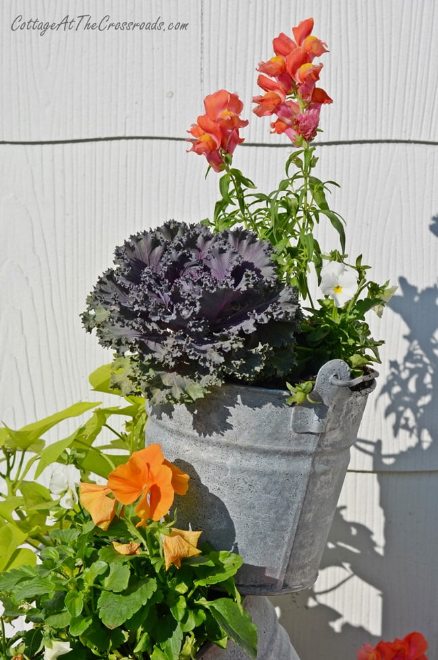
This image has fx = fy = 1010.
Question: Before I pick it up, is the coral snapdragon spike at column 293, row 84 wider than 10 cm? Write 1 for yes and 0 for no.
Answer: 0

Question: length the coral snapdragon spike at column 293, row 84 please
A rough figure will do.
Answer: Approx. 14 cm.

Question: For a two-finger grasp, how wide is the ornamental purple kale? A rough figure will do.
Answer: Approx. 24 cm.

